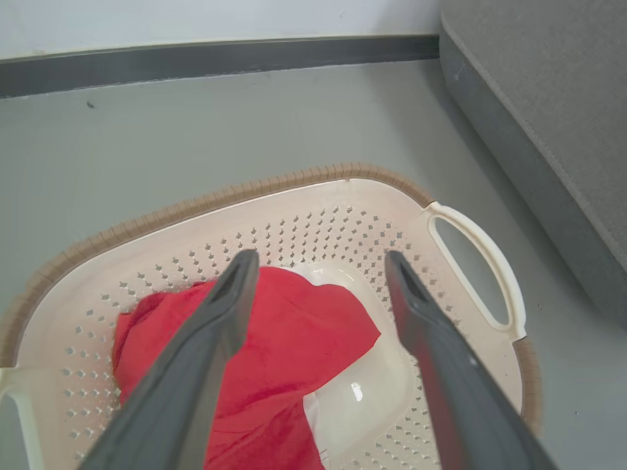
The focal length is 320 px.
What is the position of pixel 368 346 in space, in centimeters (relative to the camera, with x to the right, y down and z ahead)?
(5.2, 10.6, 29.2)

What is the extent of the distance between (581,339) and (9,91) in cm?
80.9

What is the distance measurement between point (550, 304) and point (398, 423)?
282mm

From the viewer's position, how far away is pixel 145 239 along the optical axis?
20.6 cm

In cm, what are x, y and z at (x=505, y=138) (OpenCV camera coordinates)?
(25.2, -12.6, 40.7)

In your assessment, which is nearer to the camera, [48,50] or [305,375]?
[305,375]

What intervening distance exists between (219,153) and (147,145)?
0.088m

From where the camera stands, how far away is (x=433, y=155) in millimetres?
478

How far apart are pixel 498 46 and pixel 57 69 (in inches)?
21.38

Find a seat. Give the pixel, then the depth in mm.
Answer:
[618,131], 284 mm

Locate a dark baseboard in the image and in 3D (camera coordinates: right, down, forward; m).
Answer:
[160, 62], at (-0.205, -0.233, 0.429)

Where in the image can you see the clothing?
[291, 340]

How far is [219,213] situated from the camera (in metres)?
0.225

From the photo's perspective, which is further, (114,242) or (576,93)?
(576,93)

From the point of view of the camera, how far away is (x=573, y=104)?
31.5 cm

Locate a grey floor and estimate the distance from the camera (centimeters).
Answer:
[96, 150], 38.1 centimeters

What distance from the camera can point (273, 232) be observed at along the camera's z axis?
274mm

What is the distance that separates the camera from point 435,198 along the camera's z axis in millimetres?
445

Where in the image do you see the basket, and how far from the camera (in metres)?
(213, 196), 0.216 metres

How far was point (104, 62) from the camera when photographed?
404 mm

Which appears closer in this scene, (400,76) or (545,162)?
(545,162)

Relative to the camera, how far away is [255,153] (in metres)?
0.421
